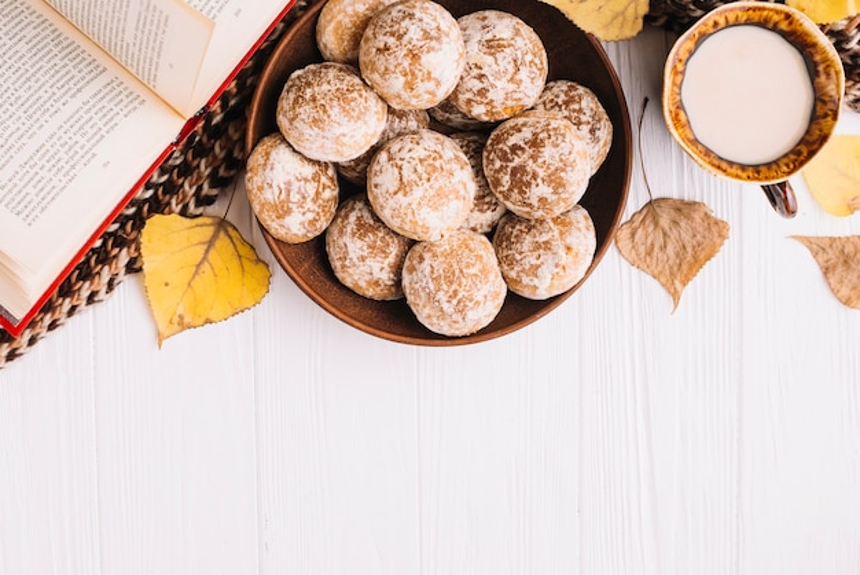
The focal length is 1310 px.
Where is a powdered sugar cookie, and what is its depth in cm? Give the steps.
Position in the image: (499, 66)
Edges: (495, 120), (503, 13)
Size in the image = √((503 − 495)² + (120 − 13)²) = 107 px
Physical size ≈ 5.2 cm
Depth = focal length × physical size ÷ size in the image = 1310 × 5.2 ÷ 107 = 63.7 cm
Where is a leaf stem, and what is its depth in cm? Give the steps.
Position in the image: (642, 149)
Edges: (645, 98), (649, 200)
Size in the image = √((649 − 645)² + (200 − 98)²) = 102 px
Physical size ≈ 5.5 cm
Depth = focal length × physical size ÷ size in the image = 1310 × 5.5 ÷ 102 = 70.6 cm
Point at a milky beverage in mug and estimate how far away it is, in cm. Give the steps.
Position in the image: (748, 94)
Edges: (726, 28), (770, 160)
Size in the image = √((770 − 726)² + (160 − 28)²) = 139 px
Physical size ≈ 7.0 cm
Depth = focal length × physical size ÷ size in the image = 1310 × 7.0 ÷ 139 = 66.0 cm
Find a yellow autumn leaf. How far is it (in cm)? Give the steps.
Position in the image: (198, 271)
Edges: (142, 259), (268, 289)
Size in the image = √((268 − 142)² + (289 − 259)²) = 130 px
Physical size ≈ 6.8 cm
Depth = focal length × physical size ÷ size in the image = 1310 × 6.8 ÷ 130 = 68.5 cm
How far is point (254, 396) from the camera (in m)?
0.71
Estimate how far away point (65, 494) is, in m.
0.71
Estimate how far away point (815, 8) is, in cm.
66.2
